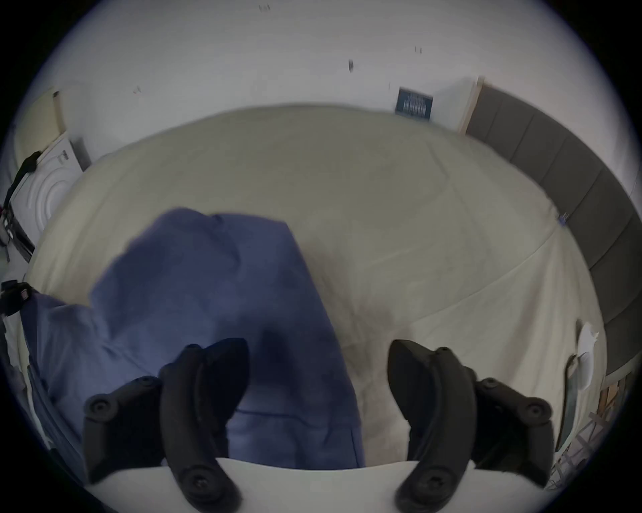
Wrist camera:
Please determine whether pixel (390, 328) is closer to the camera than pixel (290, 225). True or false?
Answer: True.
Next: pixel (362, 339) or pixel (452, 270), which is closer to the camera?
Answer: pixel (362, 339)
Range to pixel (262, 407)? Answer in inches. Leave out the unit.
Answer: 3.3
